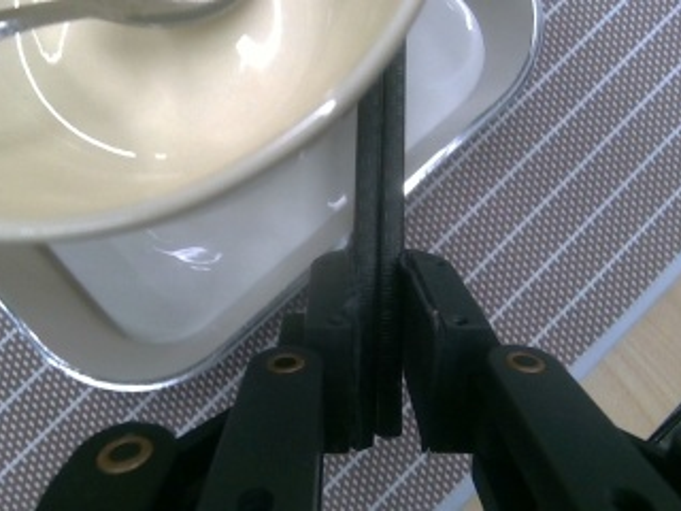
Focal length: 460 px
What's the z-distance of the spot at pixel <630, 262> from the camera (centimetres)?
13.7 centimetres
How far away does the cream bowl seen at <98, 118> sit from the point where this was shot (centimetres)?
11.3 centimetres
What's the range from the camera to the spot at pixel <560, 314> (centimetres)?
13.5 centimetres
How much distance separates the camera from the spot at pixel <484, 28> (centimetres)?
13.0 centimetres
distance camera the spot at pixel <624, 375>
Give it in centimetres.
15.1 centimetres
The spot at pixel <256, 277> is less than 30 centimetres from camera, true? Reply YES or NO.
YES
